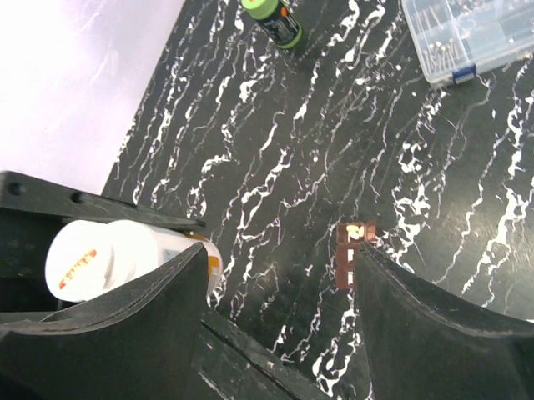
If you swept your gaze across the photo from one side edge to the other, which edge, right or left, should you start from to reach the container at (474, 35) as early as possible?
right
Is there more horizontal room between the white pill bottle at (103, 254) and the right edge of the photo than between it and the left edge?
yes
